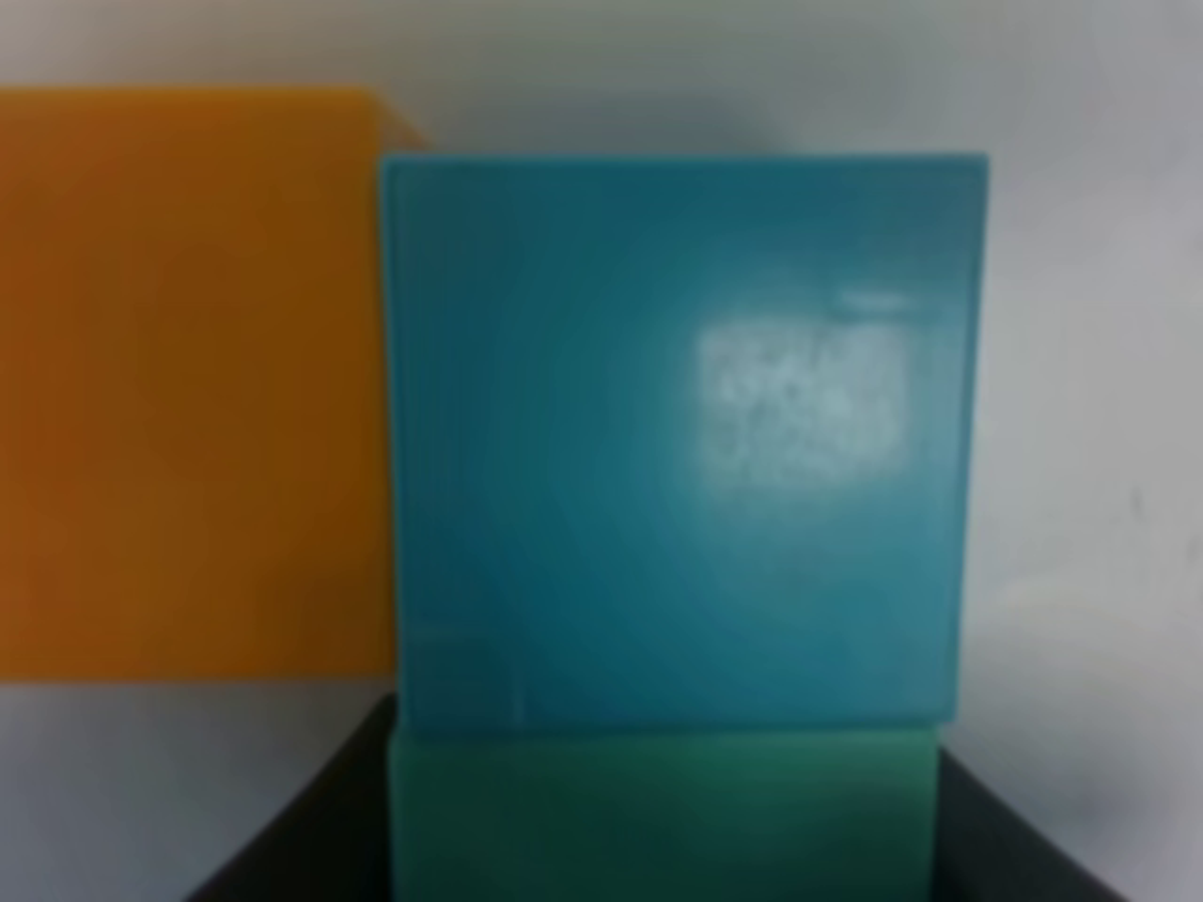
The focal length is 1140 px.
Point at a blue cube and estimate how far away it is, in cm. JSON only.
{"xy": [683, 442], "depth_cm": 8.2}
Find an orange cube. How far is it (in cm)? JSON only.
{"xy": [187, 384], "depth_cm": 8.3}
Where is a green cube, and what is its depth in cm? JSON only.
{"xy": [662, 810], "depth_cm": 8.6}
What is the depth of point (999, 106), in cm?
13.3
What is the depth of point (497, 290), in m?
0.079
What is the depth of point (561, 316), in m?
0.080
